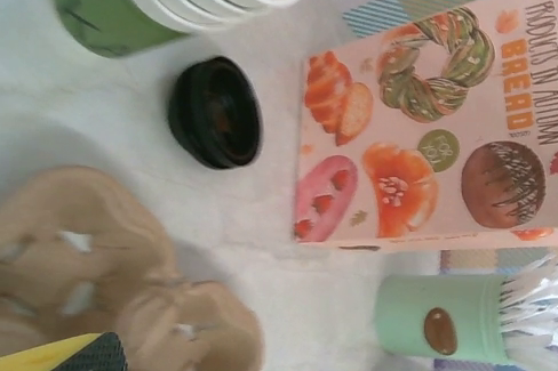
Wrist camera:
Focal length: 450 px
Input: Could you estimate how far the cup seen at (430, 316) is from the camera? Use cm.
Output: 53.5
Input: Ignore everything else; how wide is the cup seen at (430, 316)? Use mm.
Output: 97
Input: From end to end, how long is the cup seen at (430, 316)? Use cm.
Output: 15.4
